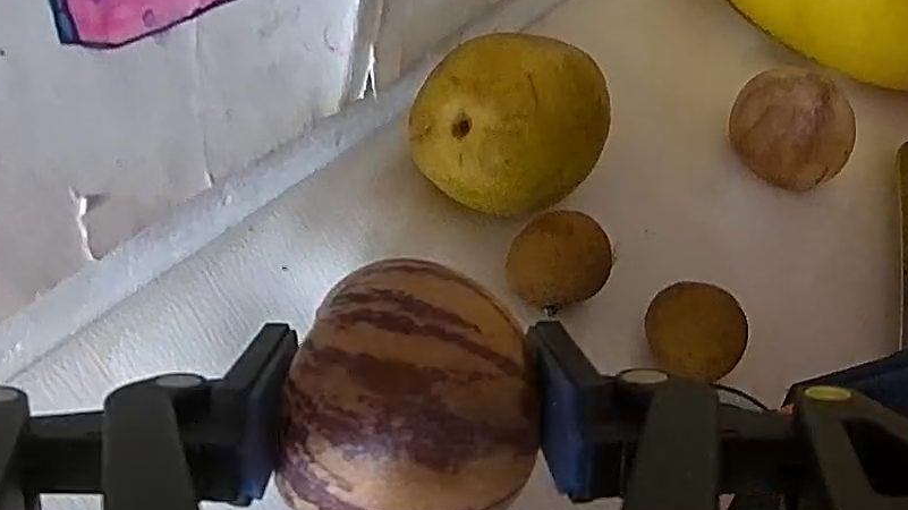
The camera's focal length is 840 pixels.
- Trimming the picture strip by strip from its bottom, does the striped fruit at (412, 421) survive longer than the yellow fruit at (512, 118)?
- no
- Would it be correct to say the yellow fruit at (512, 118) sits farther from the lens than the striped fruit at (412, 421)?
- yes
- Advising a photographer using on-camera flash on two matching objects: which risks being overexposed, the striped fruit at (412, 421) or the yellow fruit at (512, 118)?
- the striped fruit
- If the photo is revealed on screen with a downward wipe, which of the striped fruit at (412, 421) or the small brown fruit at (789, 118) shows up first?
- the small brown fruit
